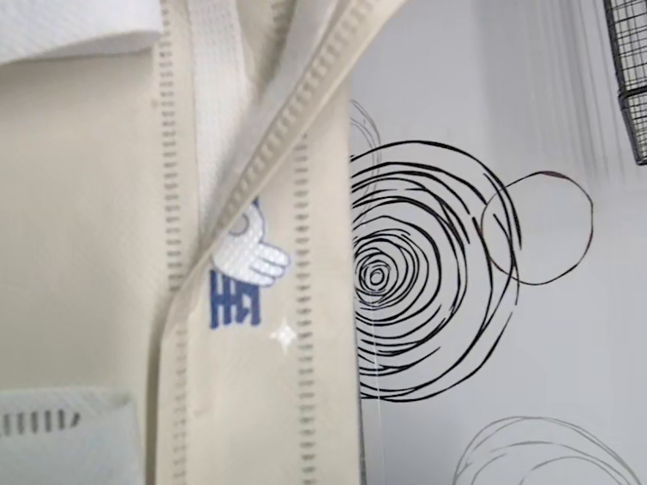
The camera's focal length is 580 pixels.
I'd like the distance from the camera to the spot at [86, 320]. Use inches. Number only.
3.6
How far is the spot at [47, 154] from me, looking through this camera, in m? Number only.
0.095
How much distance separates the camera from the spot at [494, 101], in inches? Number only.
29.7
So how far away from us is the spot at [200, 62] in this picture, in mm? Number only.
101
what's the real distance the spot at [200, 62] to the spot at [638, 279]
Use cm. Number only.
63.6
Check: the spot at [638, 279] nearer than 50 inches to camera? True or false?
true
